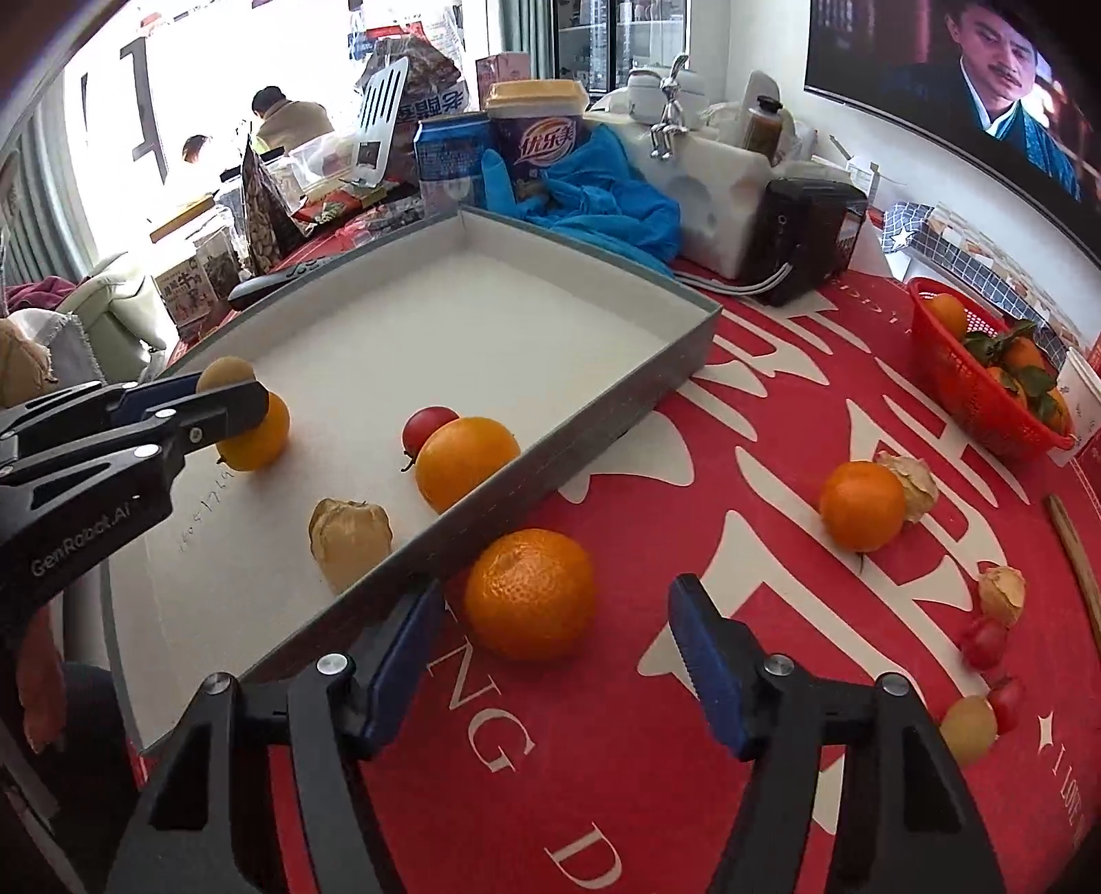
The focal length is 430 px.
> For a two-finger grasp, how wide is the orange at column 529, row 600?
approx. 0.034 m
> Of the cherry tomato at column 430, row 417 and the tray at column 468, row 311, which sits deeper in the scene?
the tray
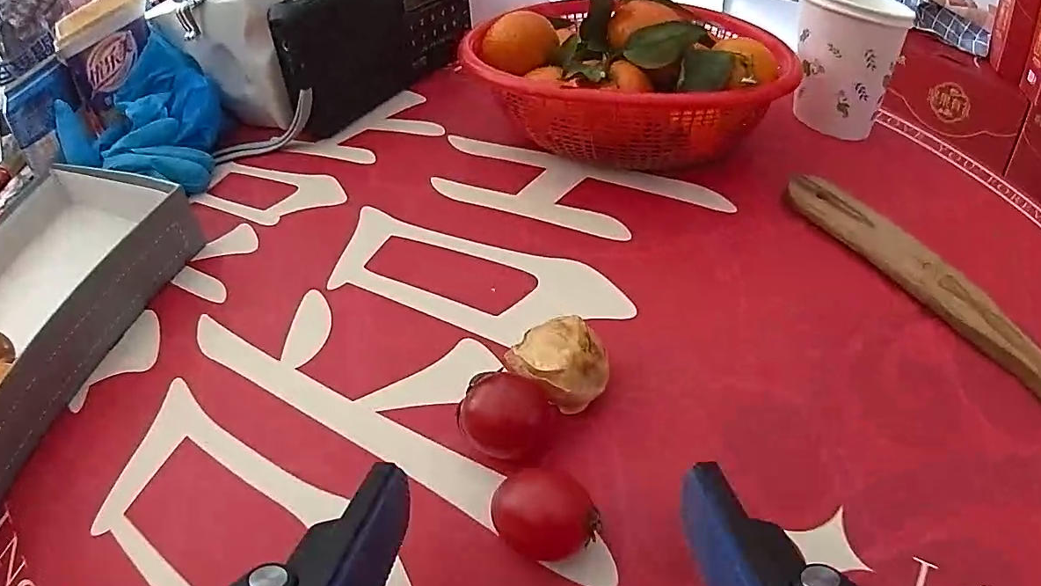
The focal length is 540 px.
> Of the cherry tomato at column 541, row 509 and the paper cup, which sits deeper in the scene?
the paper cup
